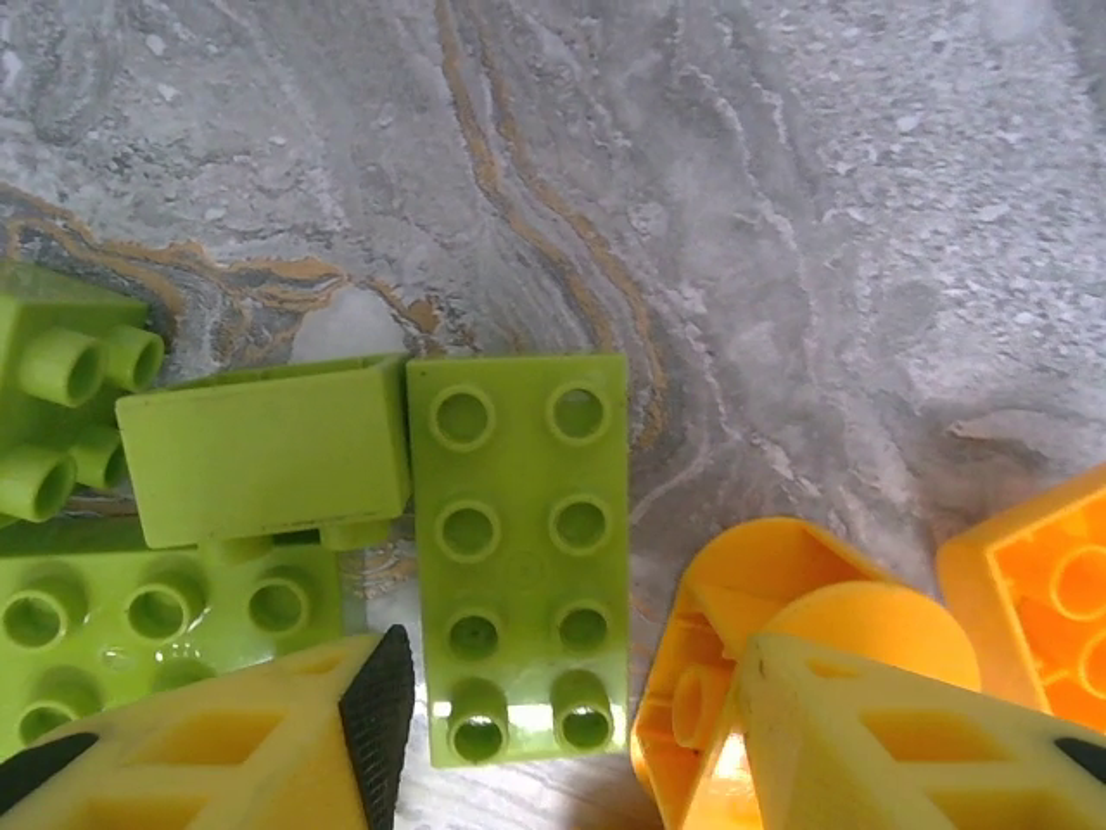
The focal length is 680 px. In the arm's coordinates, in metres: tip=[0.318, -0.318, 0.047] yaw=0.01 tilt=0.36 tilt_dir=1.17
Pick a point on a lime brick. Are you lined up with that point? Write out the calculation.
Lime brick: at (521, 554)
Going straight down, the gripper lands at: (561, 639)
Error right in the picture: about -0.006 m
Error up in the picture: about 0.013 m
Picture right, in the arm's axes = (cos(yaw), sin(yaw)) = (cos(0.01), sin(0.01)) = (1.000, 0.010)
Picture up, in the arm's axes = (-sin(yaw), cos(yaw)) = (-0.010, 1.000)
Move = error right * picture right + error up * picture up = -0.006 * (1.000, 0.010) + 0.013 * (-0.010, 1.000) = (-0.006, 0.013) m
Goal = tip + move = (0.318, -0.318) + (-0.006, 0.013) = (0.312, -0.305) m
Length of the move = sqrt((-0.006)^2 + 0.013^2) = 0.014 m
Lined up (within 0.02 m)? 0.014 < 0.02, so yes
